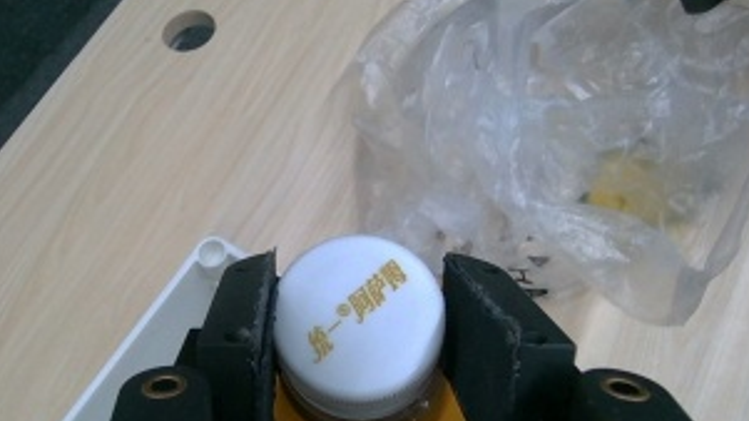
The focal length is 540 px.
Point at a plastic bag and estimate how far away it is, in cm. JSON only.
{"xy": [568, 128], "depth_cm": 30.4}
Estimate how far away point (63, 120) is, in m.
0.467
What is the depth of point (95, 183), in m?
0.437
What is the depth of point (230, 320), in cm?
8.2
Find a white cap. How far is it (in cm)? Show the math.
Location: (359, 327)
Endpoints: (358, 237), (358, 419)
Span in pixels = 419 − 237 = 182 px
True span ≈ 3.2 cm
Distance = focal length × true span ÷ span in pixels = 540 × 3.2 ÷ 182 = 9.5 cm
